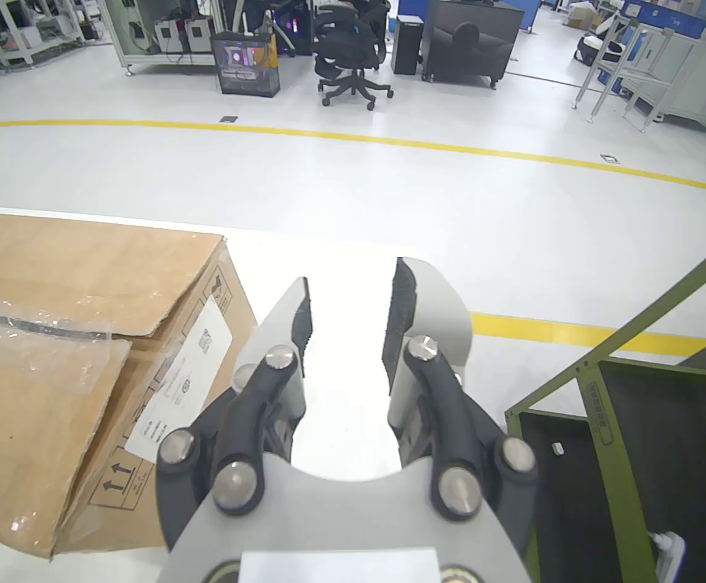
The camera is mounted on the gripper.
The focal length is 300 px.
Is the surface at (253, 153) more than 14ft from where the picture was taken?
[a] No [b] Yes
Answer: a
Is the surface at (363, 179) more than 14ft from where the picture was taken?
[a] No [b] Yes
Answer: a
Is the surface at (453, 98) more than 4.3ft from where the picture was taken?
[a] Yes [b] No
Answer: a
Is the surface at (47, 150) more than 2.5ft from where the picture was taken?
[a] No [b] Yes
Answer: b
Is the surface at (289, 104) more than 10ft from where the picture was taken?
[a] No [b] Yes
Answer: a
